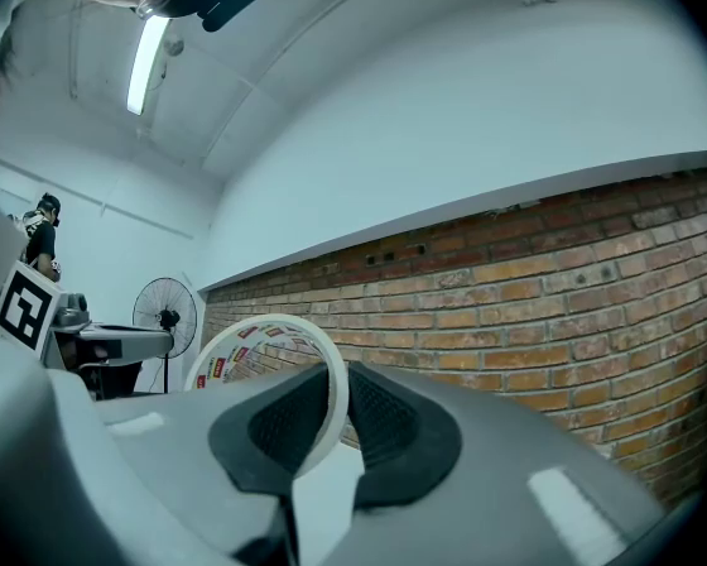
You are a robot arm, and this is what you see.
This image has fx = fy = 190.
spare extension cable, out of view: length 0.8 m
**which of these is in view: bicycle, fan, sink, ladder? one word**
fan

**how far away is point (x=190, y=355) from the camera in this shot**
73.1 in, roughly.

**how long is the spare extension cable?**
The spare extension cable is 0.8 m long.

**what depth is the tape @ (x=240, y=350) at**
I'd say 4.7 in.

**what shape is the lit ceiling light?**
long, thin strip

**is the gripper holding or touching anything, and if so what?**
It's holding a roll of tape between its two black fingers.

